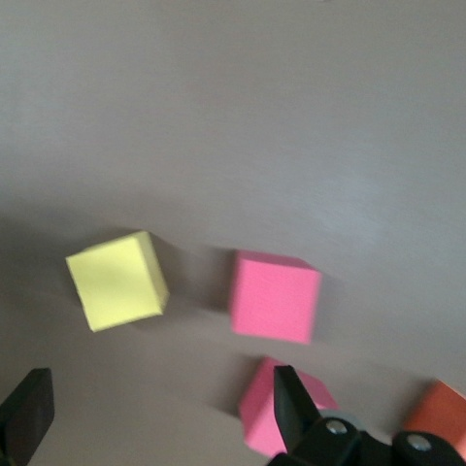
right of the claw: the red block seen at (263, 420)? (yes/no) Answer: yes
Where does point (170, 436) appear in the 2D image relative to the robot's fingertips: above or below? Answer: Below.
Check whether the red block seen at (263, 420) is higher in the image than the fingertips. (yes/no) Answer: No.
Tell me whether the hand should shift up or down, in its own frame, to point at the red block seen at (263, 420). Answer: Down.
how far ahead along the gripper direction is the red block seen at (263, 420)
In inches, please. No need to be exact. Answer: Approx. 5 in.
